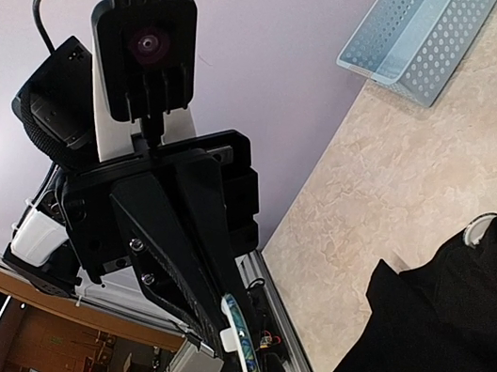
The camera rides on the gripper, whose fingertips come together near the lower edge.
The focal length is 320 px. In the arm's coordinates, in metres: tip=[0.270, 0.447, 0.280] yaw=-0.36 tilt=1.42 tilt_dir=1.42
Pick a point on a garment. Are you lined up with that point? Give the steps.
Garment: pixel (448, 351)
Spot straight below the gripper: (249, 366)
Error right in the image: about -0.023 m (measured parallel to the ground, though from here the point appears right of the landing spot)
Error up in the image: about 0.051 m
Image right, in the arm's axes = (cos(yaw), sin(yaw)) = (cos(-0.36), sin(-0.36)) = (0.936, -0.352)
Image up, in the arm's axes = (-sin(yaw), cos(yaw)) = (0.352, 0.936)
Move = error right * image right + error up * image up = -0.023 * (0.936, -0.352) + 0.051 * (0.352, 0.936) = (-0.004, 0.056) m
Goal = tip + move = (0.270, 0.447) + (-0.004, 0.056) = (0.266, 0.503) m
Length of the move = sqrt((-0.004)^2 + 0.056^2) = 0.056 m
Lined up (within 0.02 m)? 0.056 >= 0.02, so no
